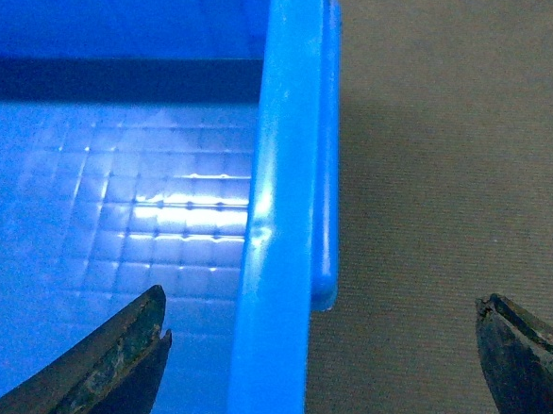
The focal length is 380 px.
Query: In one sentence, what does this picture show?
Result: A close-up looks down on a glossy blue plastic container with a rounded rim and a ridged inside, beside a brownish-grey surface, with two dark gripper fingertips at the bottom.
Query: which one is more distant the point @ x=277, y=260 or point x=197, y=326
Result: point x=197, y=326
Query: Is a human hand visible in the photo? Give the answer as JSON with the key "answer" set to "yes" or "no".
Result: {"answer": "no"}
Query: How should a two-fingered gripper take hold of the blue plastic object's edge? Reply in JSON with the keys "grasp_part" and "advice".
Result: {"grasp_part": "rounded rim", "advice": "Place one finger on each side of the rim, then close firmly enough that the smooth plastic doesn't slip."}
